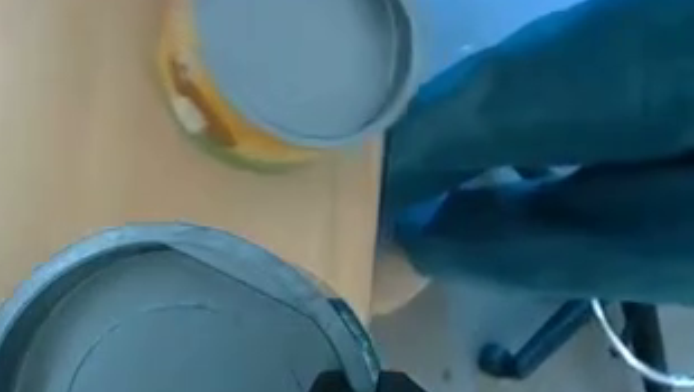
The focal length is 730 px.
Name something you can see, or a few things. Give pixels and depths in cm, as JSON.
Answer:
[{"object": "yellow label", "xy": [204, 104], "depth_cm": 18.1}]

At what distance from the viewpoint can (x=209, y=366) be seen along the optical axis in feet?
0.386

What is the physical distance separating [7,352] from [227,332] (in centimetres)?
3.6

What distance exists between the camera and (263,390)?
11.7 centimetres

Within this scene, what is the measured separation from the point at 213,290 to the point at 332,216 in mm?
103

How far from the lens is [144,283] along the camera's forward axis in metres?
0.117

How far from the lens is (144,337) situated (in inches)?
4.62

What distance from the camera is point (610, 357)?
1.465 m

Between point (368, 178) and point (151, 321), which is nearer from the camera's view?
point (151, 321)

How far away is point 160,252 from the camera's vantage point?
117 mm

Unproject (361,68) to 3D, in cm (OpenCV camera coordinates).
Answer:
(0.3, -3.3, 19.9)

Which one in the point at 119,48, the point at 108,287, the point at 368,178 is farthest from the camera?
the point at 368,178

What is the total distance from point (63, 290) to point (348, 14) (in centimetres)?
11.6

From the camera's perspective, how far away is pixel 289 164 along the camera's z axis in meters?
0.215

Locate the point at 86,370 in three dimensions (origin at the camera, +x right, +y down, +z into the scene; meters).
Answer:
(-0.044, 0.029, 0.116)

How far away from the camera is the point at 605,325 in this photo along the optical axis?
1.272 m

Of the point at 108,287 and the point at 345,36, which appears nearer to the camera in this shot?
the point at 108,287

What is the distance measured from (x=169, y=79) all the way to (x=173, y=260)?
3.46 inches
